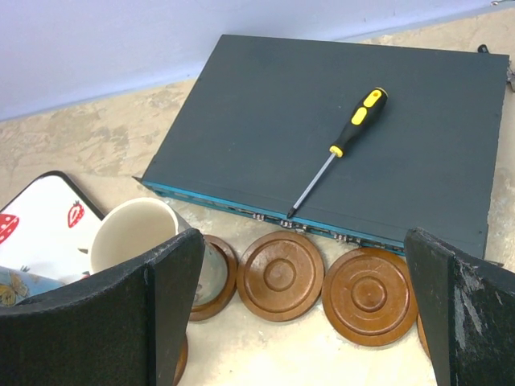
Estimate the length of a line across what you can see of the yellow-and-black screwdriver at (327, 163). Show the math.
Actual span ≈ 19.8 cm
Edge pixels: (287, 218), (383, 90)
Span in pixels = sqrt((383 - 287)^2 + (218 - 90)^2) = 160 px
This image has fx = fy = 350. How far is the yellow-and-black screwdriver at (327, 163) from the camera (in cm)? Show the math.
Distance from the camera = focal length * actual span / span in pixels = 350 * 19.8 / 160 = 43.3 cm
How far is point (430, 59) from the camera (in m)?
0.475
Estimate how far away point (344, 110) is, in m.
0.466
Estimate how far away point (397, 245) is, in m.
0.379
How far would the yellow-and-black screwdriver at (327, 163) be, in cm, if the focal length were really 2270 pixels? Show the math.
Distance from the camera = focal length * actual span / span in pixels = 2270 * 19.8 / 160 = 280.9 cm
